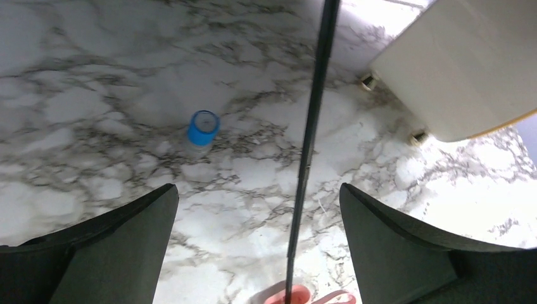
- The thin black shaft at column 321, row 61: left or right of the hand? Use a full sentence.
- Horizontally, the thin black shaft at column 321, row 61 is offset from the gripper to the right.
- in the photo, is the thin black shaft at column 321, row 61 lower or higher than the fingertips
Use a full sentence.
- The thin black shaft at column 321, row 61 is higher in the photo.
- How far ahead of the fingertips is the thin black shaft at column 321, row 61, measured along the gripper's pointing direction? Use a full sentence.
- The approach depth from the fingertips to the thin black shaft at column 321, row 61 is about 0.07 metres.
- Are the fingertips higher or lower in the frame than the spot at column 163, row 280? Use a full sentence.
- In the frame, the fingertips appear higher than the spot at column 163, row 280.
